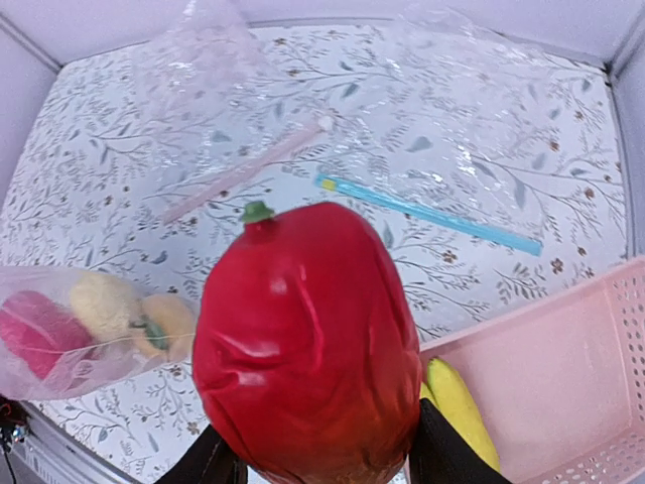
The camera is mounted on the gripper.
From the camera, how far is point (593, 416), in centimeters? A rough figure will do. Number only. 26
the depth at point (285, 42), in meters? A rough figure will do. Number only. 0.46
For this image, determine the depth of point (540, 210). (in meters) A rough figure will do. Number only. 0.33
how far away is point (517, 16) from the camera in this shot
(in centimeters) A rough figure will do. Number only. 37
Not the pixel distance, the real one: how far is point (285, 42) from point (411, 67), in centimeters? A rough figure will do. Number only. 19
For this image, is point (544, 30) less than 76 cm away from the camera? yep
